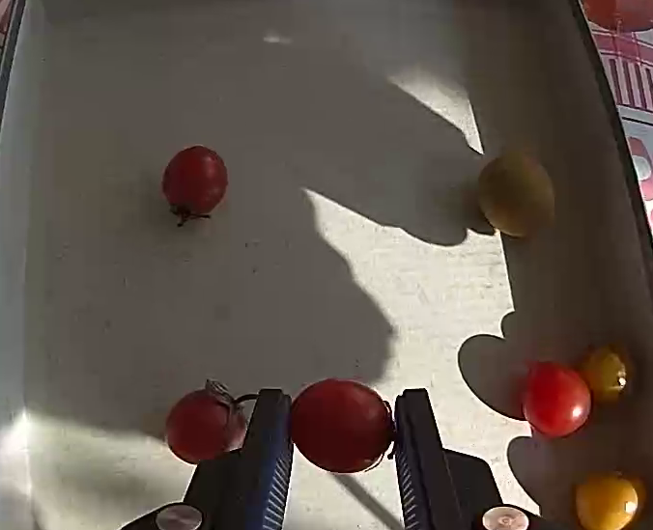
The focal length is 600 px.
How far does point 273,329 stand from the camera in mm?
192

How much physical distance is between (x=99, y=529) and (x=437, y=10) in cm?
23.5

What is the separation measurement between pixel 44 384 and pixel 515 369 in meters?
0.16

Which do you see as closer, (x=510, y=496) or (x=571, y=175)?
(x=510, y=496)

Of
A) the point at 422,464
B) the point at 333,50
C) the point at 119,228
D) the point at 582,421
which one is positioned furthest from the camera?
the point at 333,50

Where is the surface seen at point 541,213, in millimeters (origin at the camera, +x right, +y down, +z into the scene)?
(71, -17, 188)

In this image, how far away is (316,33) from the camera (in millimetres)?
223

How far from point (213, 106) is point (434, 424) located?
149mm

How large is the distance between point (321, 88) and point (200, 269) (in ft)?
0.27

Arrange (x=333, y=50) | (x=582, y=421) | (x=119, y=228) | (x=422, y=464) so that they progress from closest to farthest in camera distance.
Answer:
1. (x=422, y=464)
2. (x=582, y=421)
3. (x=119, y=228)
4. (x=333, y=50)

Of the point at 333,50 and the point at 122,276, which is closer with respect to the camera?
the point at 122,276

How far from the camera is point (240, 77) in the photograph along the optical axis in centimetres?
21.6

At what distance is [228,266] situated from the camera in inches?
7.72

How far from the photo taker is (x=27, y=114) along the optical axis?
7.86 inches

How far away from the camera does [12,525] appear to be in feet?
0.51

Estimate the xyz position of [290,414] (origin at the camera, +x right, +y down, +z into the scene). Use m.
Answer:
(-0.008, 0.031, 0.122)

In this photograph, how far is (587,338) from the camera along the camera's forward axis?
19.7 cm

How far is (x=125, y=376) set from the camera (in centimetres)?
18.5

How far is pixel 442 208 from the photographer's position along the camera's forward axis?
0.680 feet

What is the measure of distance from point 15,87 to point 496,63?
0.19 metres

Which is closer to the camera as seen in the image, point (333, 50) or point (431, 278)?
point (431, 278)

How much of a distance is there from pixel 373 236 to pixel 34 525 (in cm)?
15.3

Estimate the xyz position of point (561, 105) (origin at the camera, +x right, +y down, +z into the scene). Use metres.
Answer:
(0.091, -0.062, 0.213)
